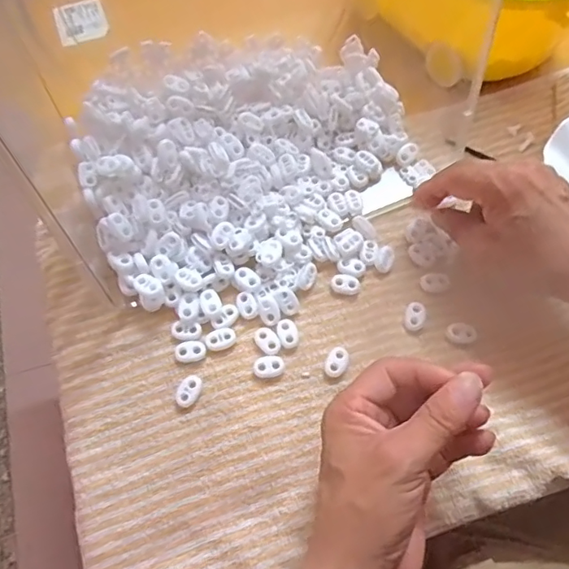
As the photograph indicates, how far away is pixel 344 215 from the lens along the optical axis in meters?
0.409

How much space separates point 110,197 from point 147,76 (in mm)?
105

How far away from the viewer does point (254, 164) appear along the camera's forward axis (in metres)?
0.405

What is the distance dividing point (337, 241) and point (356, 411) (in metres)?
0.155

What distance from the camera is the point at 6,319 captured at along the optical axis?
0.943 metres

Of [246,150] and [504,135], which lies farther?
[504,135]

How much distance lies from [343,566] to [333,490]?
0.114ft

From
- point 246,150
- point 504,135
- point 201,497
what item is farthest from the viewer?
point 504,135

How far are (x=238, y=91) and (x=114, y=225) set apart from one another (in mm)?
152

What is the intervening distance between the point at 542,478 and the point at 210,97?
1.204 ft

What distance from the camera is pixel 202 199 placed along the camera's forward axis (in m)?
0.392

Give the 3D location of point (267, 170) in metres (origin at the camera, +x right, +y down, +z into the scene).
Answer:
(-0.014, -0.092, 0.407)

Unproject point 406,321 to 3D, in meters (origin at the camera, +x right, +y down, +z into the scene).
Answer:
(0.091, 0.028, 0.381)

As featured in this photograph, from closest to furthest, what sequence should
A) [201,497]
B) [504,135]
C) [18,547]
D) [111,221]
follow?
[201,497] → [111,221] → [504,135] → [18,547]

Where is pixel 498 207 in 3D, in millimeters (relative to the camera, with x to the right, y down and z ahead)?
(136, -49, 323)

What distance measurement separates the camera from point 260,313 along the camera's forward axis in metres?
0.381

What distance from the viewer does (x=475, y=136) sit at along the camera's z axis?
445 millimetres

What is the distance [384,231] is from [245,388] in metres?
0.169

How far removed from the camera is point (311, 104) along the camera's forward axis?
1.424 feet

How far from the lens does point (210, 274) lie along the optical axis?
0.385 metres

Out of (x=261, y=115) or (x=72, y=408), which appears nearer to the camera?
(x=72, y=408)

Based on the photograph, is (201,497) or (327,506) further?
(201,497)

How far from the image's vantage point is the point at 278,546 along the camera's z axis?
324 mm
